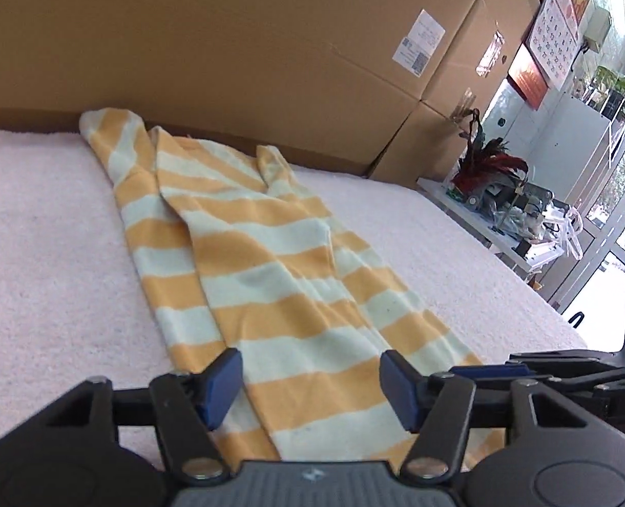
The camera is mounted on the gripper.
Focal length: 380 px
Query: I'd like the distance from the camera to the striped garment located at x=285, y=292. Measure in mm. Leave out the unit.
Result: 226
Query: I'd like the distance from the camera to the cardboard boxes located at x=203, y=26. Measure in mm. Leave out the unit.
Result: 309
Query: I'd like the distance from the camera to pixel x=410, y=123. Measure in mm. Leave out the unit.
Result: 595
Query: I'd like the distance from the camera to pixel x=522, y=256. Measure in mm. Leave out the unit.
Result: 629
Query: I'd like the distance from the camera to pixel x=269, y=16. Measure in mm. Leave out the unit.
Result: 337
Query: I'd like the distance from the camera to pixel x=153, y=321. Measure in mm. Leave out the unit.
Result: 181
